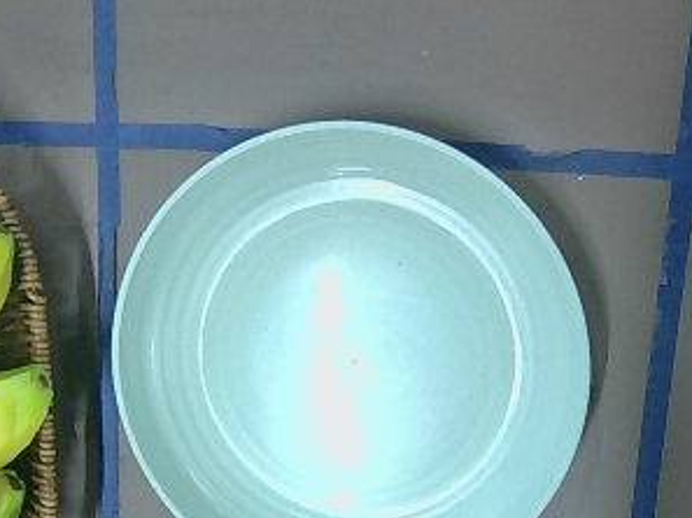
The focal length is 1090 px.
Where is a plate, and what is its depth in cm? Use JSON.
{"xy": [350, 365], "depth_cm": 45.7}
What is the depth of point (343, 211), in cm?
44.0
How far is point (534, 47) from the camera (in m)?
0.42
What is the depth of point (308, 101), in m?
0.44
